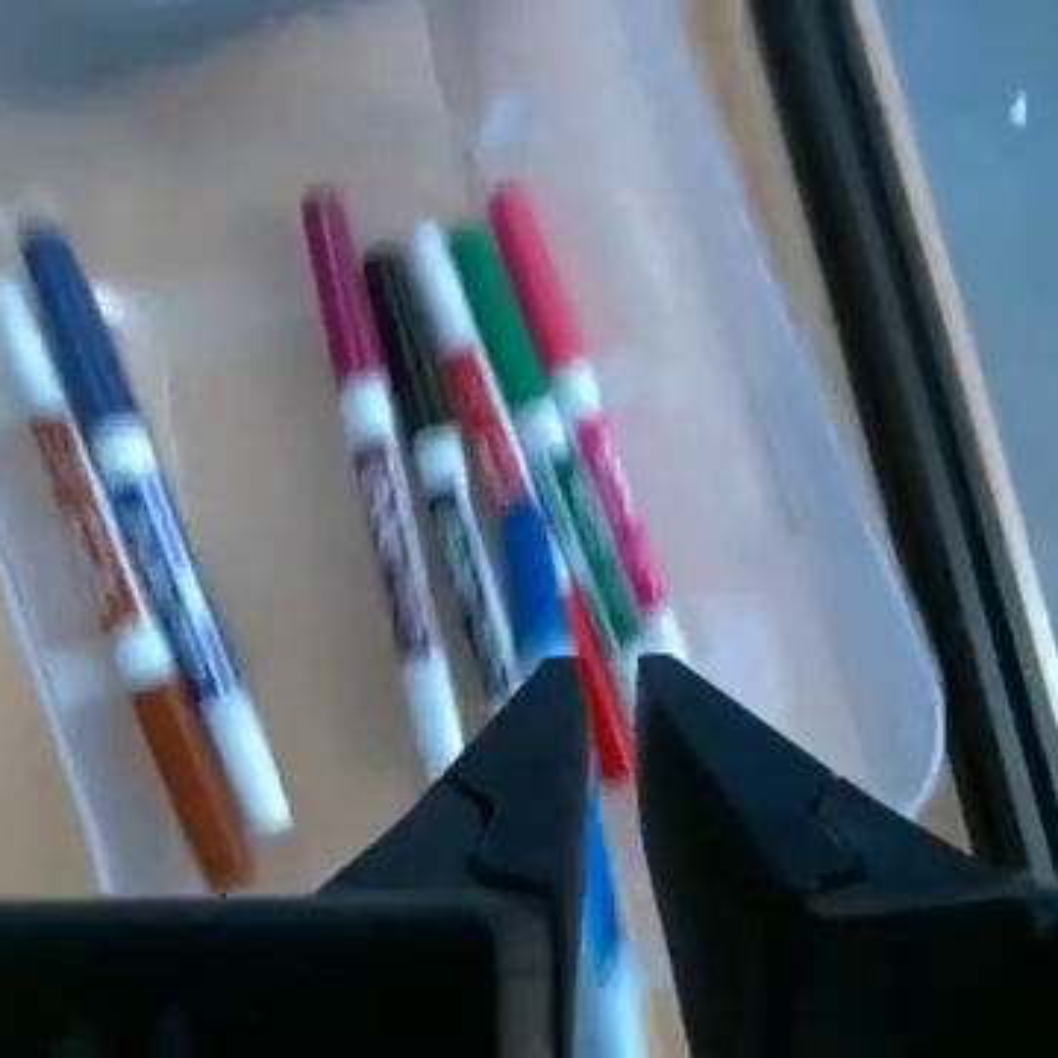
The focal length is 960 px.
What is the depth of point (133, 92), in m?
0.21
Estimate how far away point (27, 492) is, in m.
0.20
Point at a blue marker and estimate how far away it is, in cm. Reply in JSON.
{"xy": [101, 398], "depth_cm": 19.1}
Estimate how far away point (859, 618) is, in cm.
24.3
